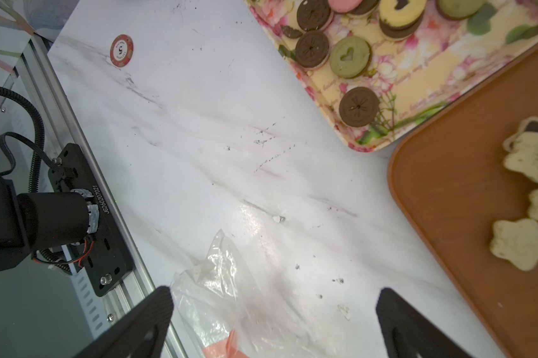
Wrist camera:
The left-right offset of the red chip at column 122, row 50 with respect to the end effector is 20.3 cm to the left.
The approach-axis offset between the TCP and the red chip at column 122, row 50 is 25.9 cm.
